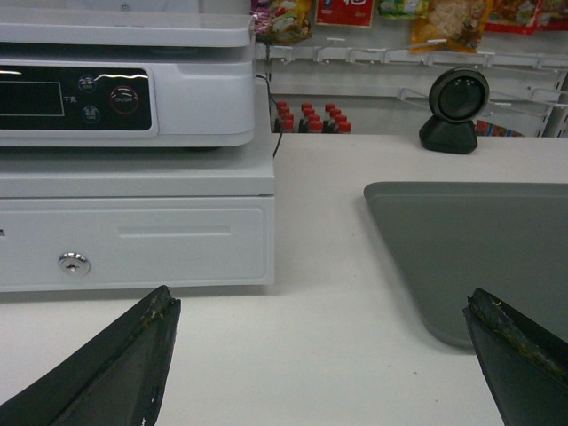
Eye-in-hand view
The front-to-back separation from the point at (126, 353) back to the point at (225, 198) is 18 cm.
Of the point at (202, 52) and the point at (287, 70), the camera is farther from the point at (287, 70).
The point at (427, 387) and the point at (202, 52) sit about 26 cm from each other.
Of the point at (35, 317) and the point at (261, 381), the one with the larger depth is the point at (35, 317).
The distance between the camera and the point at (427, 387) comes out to 23 cm.
